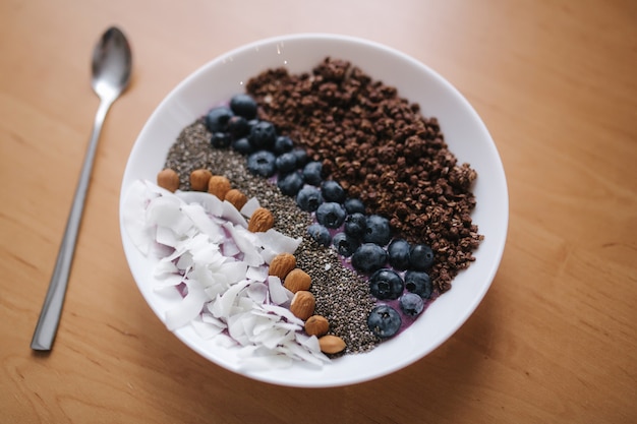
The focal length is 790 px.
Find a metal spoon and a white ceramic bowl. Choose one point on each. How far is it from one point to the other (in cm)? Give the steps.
Metal spoon: pixel (107, 92), depth ≈ 41.1 cm
White ceramic bowl: pixel (407, 85), depth ≈ 37.7 cm
Difference across the image ≈ 15.3 cm
Depth difference = 41.1 - 37.7 = 3.4 cm
Straight-line distance = sqrt(difference across the image^2 + depth difference^2) = sqrt(15.3^2 + 3.4^2) = 15.7 cm
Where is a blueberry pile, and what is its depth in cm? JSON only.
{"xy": [330, 214], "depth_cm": 35.6}
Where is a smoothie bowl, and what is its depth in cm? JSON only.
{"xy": [312, 210], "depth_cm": 36.4}
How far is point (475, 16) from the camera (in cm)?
42.5
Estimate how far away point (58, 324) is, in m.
0.366
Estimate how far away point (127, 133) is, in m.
0.404
